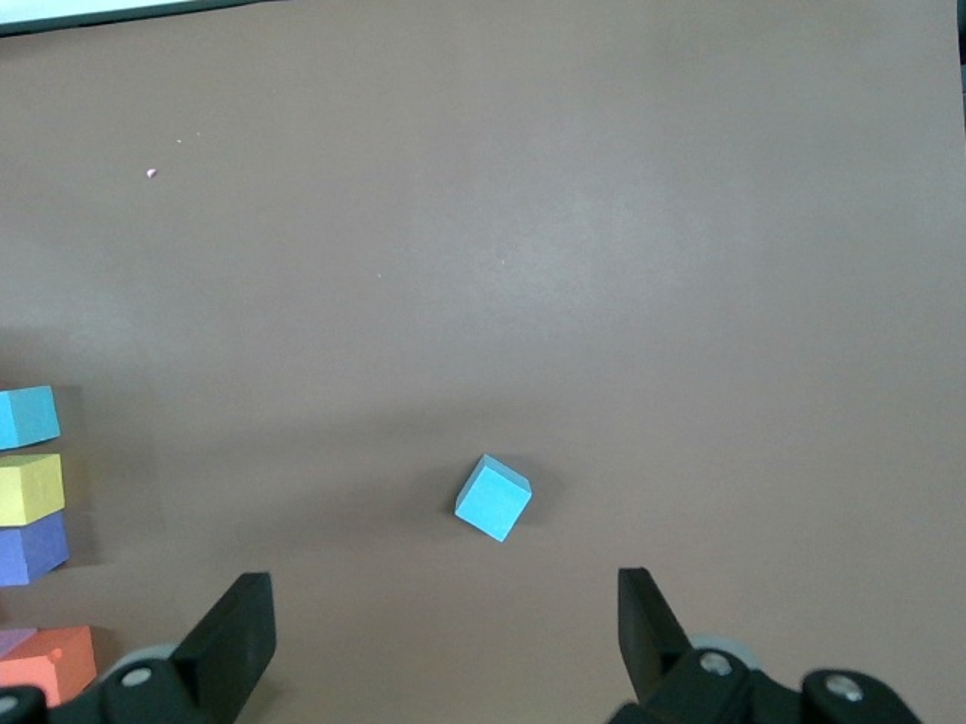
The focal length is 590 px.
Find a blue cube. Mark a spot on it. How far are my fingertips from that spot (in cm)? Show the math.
Where the fingertips would meet: pixel (448, 576), depth ~ 16.4 cm
Blue cube: pixel (495, 498), depth ~ 60.7 cm
Ahead = object depth - fingertip depth = 60.7 - 16.4 = 44.3 cm
Right of the fingertips ~ 2.0 cm
Down from the fingertips ~ 8.0 cm
Total distance = sqrt(ahead**2 + right**2 + down**2) = sqrt(44.3**2 + 2.0**2 + 8.0**2) = 45.1 cm
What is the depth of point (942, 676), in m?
0.688
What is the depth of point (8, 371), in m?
0.647
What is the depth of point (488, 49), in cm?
63.1
